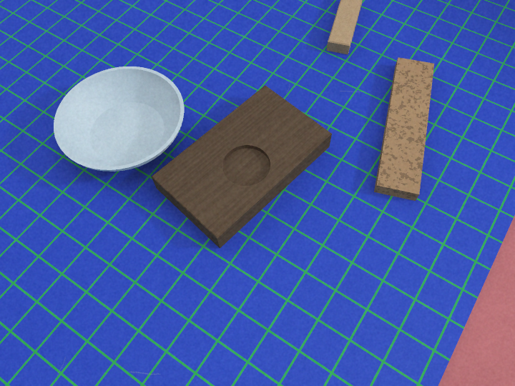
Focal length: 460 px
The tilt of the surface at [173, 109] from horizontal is 50°.
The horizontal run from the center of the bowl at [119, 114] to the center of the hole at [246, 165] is 3.6 inches.
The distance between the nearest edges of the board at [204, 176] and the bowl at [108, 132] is 0.3 inches.
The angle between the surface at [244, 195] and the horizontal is 0°.
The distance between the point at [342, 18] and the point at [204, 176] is 7.0 inches.
